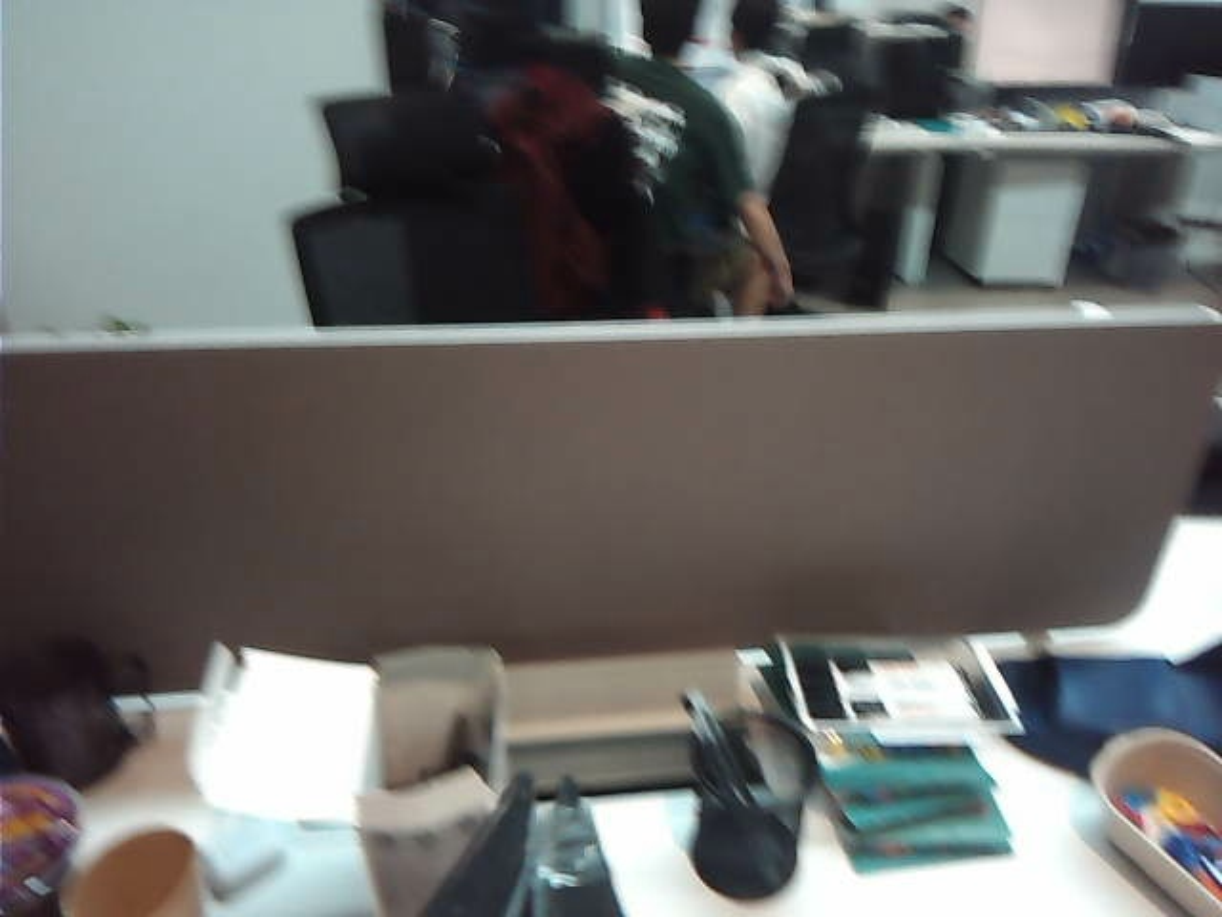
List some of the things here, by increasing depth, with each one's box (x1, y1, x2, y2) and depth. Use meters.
open cardboard box: [187, 644, 506, 823]; 0.522 m
beige plastic bin: [63, 829, 204, 917]; 0.563 m
black bag: [684, 692, 817, 900]; 0.653 m
green packet: [850, 844, 1012, 875]; 0.659 m
green packet: [840, 793, 985, 833]; 0.665 m
green packet: [840, 797, 1010, 856]; 0.672 m
black bag: [0, 640, 136, 789]; 0.680 m
green packet: [817, 739, 993, 800]; 0.683 m
beige plastic bin: [1090, 728, 1222, 917]; 0.696 m
black office chair: [323, 90, 498, 199]; 1.659 m
black office chair: [292, 181, 540, 327]; 1.766 m
black office chair: [769, 96, 897, 308]; 3.228 m
computer monitor: [869, 25, 960, 118]; 3.596 m
computer monitor: [974, 0, 1127, 86]; 3.668 m

